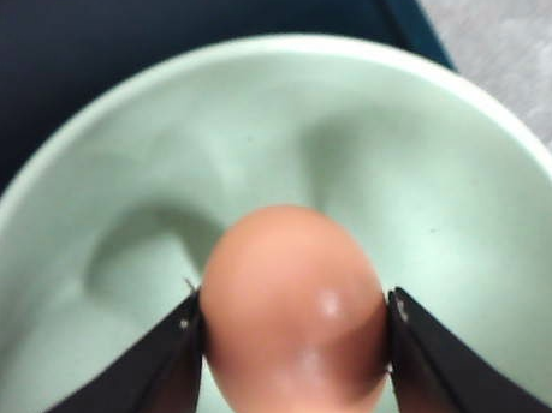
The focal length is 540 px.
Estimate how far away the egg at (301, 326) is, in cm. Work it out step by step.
True span ≈ 3.7 cm
Endpoints: (205, 336), (386, 318)
Apparent span = √((386 − 205)² + (336 − 318)²) = 182 px
Depth = focal length × true span / apparent span = 540 × 3.7 / 182 = 11.0 cm
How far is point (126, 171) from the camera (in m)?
0.14
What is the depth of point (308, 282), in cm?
10.5
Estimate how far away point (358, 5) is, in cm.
17.2
